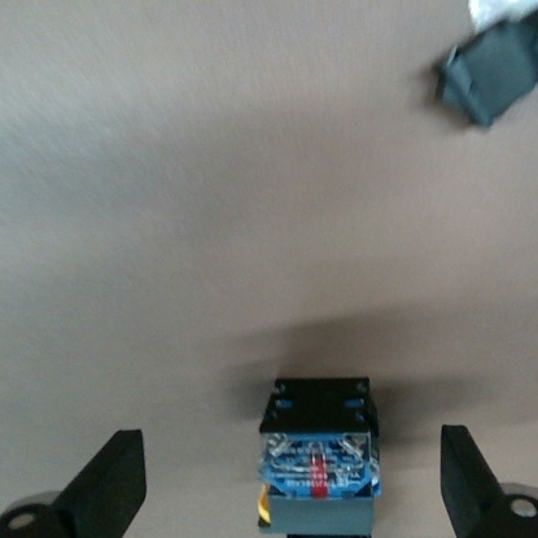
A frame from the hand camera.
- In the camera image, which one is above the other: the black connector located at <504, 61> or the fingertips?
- the black connector located at <504, 61>
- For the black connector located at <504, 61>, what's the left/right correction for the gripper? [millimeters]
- right: 54 mm
